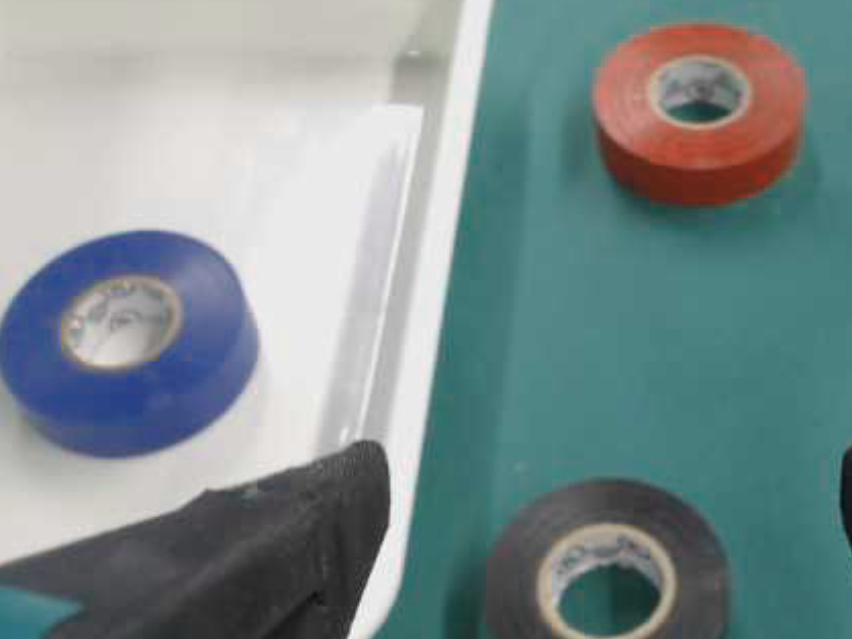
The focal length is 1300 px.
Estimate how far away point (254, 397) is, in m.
0.408
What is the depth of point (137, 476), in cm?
39.2
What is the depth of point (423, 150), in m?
0.459
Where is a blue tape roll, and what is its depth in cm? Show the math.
Location: (129, 343)
Edge pixels: (17, 399), (240, 287)
Apparent size = √((240 - 17)² + (399 - 287)²) = 250 px
Actual size ≈ 7.3 cm
Depth = focal length × actual size / apparent size = 1300 × 7.3 / 250 = 38.0 cm
